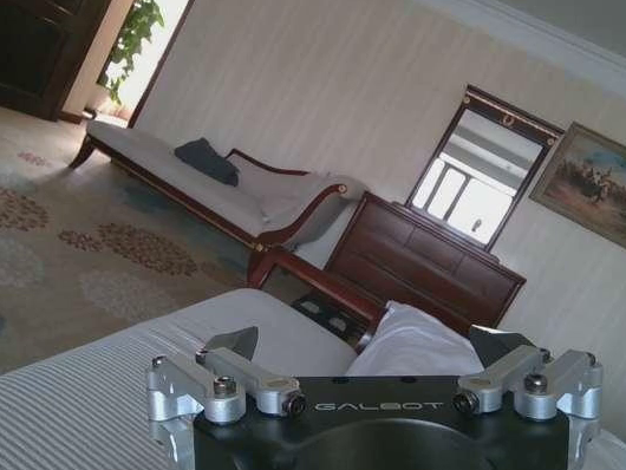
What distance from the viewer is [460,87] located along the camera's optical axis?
329.8cm

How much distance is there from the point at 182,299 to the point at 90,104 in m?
3.487

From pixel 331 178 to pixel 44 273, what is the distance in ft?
5.319

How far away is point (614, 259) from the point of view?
3.059m

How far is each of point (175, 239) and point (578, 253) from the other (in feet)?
8.892

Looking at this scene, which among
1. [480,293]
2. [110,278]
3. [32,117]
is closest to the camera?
[110,278]

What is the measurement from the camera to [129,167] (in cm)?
324.8

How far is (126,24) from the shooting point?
479.7 centimetres

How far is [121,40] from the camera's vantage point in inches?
192.47

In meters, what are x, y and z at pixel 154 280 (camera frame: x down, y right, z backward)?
(0.222, -0.768, -2.319)

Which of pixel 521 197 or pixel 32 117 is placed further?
pixel 32 117

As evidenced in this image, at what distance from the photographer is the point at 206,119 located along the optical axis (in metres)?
3.810

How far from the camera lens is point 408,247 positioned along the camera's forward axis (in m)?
2.984

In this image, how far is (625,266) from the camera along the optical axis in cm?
304.3

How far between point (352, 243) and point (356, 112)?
1.071 meters

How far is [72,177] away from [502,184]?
9.522ft

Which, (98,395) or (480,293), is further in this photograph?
(480,293)

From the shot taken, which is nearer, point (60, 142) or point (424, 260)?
point (424, 260)

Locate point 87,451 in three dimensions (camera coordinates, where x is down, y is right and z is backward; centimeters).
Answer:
(29.2, -30.2, -64.5)

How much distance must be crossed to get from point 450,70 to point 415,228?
4.108 feet

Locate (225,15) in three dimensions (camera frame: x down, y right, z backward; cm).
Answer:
(-175.1, -69.8, -374.2)

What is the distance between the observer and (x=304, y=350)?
1.297m

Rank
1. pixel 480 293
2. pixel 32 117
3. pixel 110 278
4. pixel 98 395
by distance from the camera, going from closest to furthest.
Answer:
pixel 98 395, pixel 110 278, pixel 480 293, pixel 32 117
